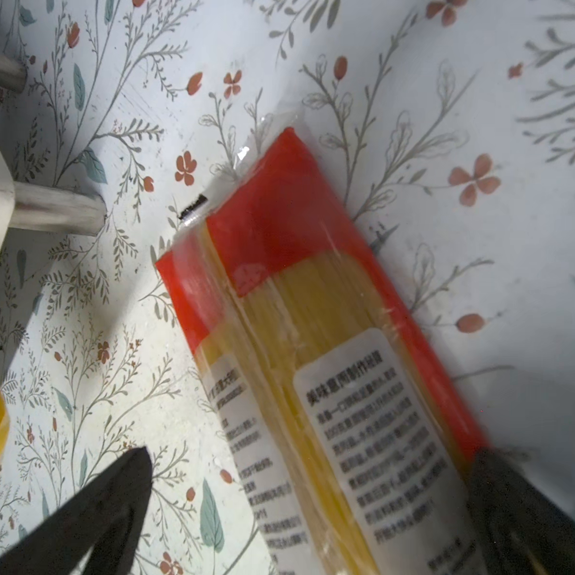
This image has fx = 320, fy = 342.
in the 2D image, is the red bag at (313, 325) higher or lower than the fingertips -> higher
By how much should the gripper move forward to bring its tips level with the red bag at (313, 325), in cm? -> 2.2
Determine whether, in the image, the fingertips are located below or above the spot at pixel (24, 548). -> above
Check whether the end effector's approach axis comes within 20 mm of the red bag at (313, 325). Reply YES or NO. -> NO
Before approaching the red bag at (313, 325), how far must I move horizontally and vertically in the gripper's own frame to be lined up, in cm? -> right by 0.3, then up by 3.2
